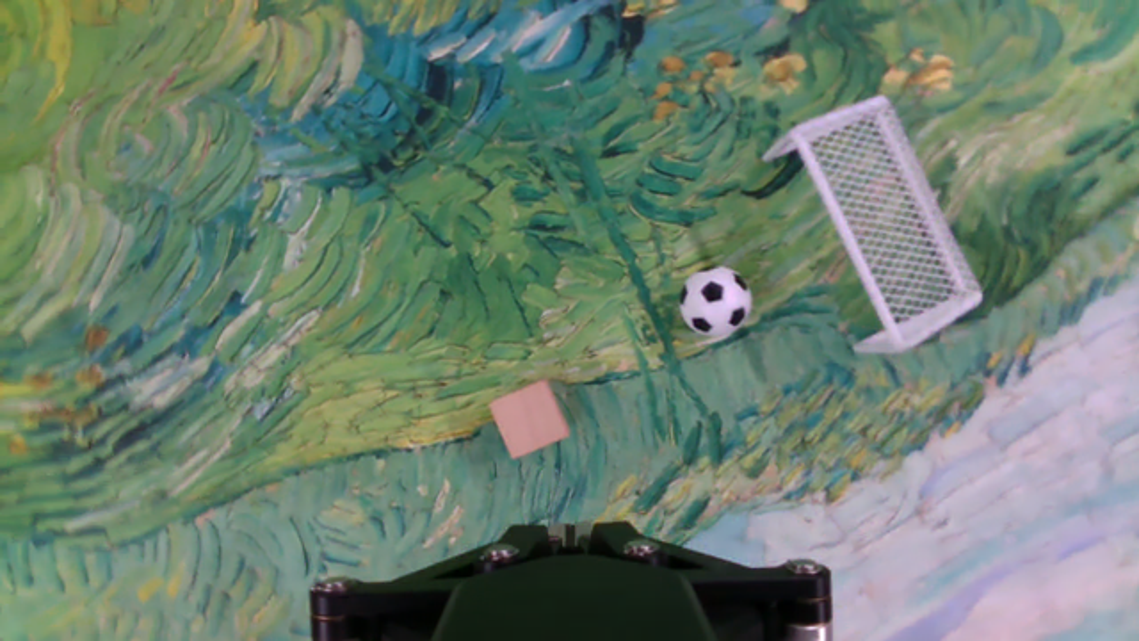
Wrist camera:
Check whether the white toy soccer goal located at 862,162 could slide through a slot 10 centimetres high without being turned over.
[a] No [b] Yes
[b]
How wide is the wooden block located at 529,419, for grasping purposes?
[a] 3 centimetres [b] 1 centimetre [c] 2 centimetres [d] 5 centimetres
[a]
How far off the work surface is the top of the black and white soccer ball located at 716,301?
3 centimetres
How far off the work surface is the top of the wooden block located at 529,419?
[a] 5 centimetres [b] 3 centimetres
[b]
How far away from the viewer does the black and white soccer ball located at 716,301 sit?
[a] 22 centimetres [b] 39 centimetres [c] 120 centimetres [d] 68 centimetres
[b]
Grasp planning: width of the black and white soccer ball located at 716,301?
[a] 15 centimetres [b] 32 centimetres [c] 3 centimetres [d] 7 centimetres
[c]
